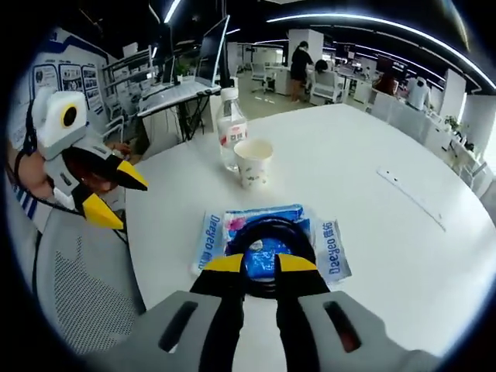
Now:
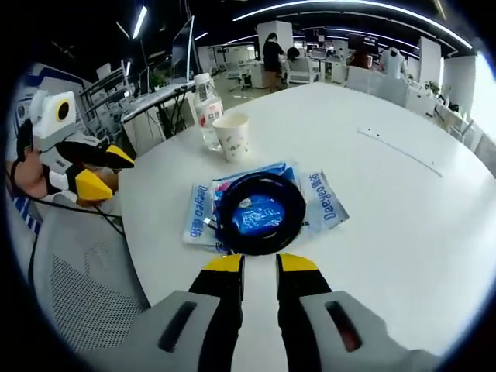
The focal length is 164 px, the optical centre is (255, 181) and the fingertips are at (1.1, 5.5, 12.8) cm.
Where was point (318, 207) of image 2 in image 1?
[325, 260]
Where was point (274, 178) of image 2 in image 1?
[289, 225]
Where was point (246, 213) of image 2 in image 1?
[256, 255]
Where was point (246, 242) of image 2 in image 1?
[253, 286]
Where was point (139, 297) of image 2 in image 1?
[137, 305]
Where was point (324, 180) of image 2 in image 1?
[336, 231]
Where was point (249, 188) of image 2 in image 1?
[263, 231]
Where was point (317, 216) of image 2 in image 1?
[323, 269]
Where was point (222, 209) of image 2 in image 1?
[233, 248]
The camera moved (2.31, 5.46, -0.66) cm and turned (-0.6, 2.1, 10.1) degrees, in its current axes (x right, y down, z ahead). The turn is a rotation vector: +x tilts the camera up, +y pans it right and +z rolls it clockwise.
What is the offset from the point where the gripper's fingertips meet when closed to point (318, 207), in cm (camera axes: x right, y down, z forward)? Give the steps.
Same point in image 1: (325, 260)
Lens distortion: too large to triangulate
Depth by eye ≈ 20.6 cm
Right of the camera ≈ 8.3 cm
Down from the camera ≈ 3.4 cm
From the fingertips = (right, down, depth) - fingertips = (8.3, 3.4, 20.6) - (1.1, 5.5, 12.8) = (7.2, -2.1, 7.8) cm
Would the fingertips close on that exact spot? no
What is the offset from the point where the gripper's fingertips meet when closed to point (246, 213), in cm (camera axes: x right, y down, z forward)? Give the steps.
Same point in image 1: (256, 255)
Lens distortion: too large to triangulate
Depth by eye ≈ 21.0 cm
Right of the camera ≈ -1.3 cm
Down from the camera ≈ 4.2 cm
From the fingertips = (right, down, depth) - fingertips = (-1.3, 4.2, 21.0) - (1.1, 5.5, 12.8) = (-2.4, -1.3, 8.2) cm
Would the fingertips close on that exact spot? no
